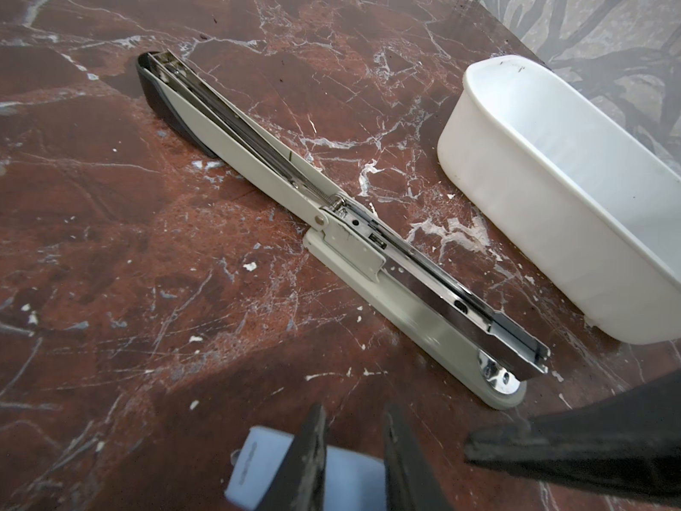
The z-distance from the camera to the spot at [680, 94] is 43.6 cm.
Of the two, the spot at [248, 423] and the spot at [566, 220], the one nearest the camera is the spot at [248, 423].
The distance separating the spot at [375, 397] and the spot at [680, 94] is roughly 68.0 cm.
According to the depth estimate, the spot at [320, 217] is 15.7 cm from the camera.
